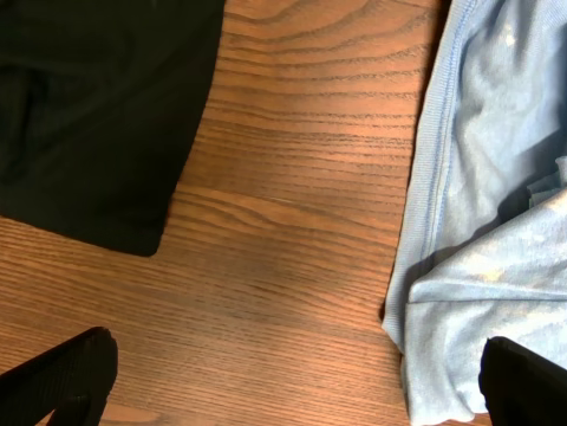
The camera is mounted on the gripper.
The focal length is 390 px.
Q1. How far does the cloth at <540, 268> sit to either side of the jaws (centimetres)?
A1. 13.1 centimetres right

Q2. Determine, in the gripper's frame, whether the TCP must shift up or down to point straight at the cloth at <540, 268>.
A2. down

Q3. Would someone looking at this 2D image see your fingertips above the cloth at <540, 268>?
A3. no

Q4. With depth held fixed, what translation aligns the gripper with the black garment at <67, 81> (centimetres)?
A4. 12.7 centimetres left, 4.6 centimetres up

